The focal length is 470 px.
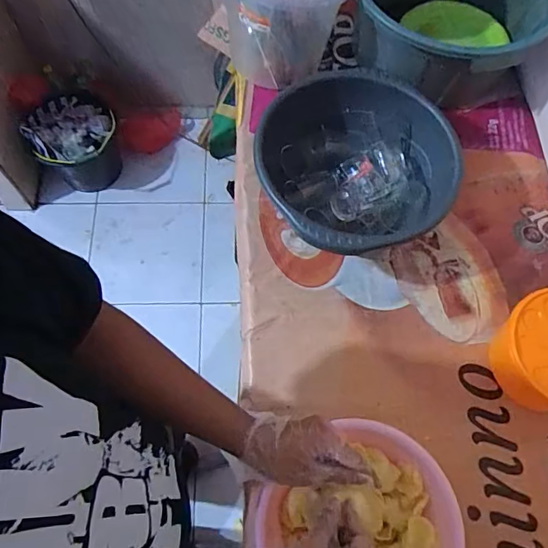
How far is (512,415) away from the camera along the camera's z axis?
2.583 ft

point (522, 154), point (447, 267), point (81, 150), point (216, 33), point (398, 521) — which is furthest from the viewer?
point (81, 150)

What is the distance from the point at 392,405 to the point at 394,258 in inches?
10.55

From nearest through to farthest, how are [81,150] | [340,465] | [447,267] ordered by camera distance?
[340,465]
[447,267]
[81,150]

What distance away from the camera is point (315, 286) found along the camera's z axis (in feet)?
2.840

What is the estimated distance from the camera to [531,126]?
1023 mm

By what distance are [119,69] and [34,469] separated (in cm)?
173.3

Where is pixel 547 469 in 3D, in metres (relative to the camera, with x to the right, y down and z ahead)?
(0.440, 0.315, 0.758)

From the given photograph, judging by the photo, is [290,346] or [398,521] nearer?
[398,521]

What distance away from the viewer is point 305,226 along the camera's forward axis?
28.84 inches

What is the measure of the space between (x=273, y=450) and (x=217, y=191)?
1362 mm

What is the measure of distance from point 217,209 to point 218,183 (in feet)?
0.339

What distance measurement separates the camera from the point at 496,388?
80.2cm

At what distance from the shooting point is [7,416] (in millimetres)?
259

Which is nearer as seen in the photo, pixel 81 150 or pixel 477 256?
pixel 477 256

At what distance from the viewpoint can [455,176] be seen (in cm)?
82.5

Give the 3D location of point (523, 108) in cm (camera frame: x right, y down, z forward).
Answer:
(55.1, -36.6, 104.4)

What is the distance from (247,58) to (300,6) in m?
0.415

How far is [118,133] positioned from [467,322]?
142.8 centimetres

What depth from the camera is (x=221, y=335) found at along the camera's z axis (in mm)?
1676

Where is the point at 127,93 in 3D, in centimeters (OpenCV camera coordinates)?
(-55.8, -68.5, 179.7)

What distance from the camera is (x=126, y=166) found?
1762mm

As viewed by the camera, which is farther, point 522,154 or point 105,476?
point 522,154
